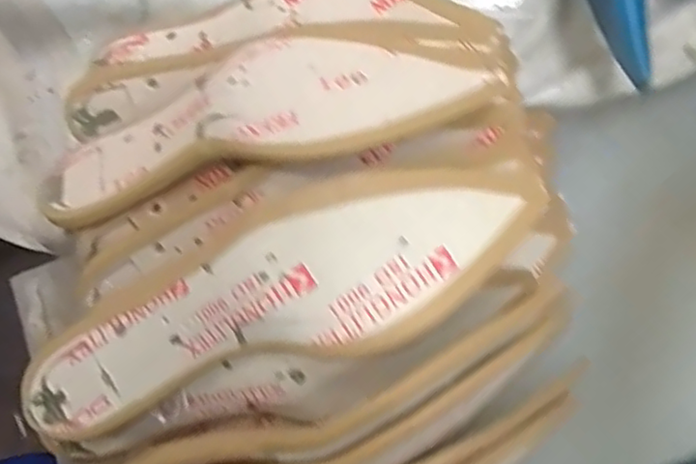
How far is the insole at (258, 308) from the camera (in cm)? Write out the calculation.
Endpoints: (57, 445), (515, 175)
Actual span ≈ 23.6 cm
Apparent span = √((515 − 57)² + (445 − 175)²) = 532 px
Focal length ≈ 620 px
Depth = focal length × actual span ÷ apparent span = 620 × 23.6 ÷ 532 = 27.5 cm
